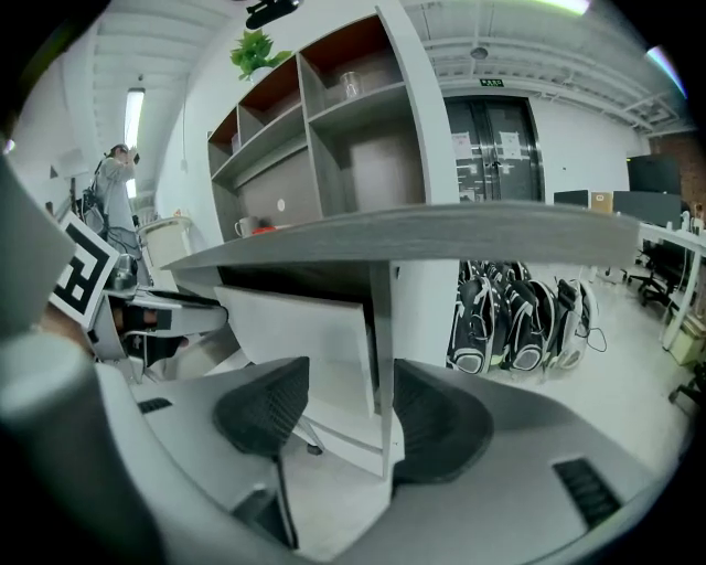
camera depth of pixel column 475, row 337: 57 cm.
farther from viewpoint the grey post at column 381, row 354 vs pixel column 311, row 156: Pixel column 311, row 156.
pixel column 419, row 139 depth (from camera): 26 cm.
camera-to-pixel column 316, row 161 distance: 36 cm.
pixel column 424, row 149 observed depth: 26 cm.
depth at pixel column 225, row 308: 16 cm.
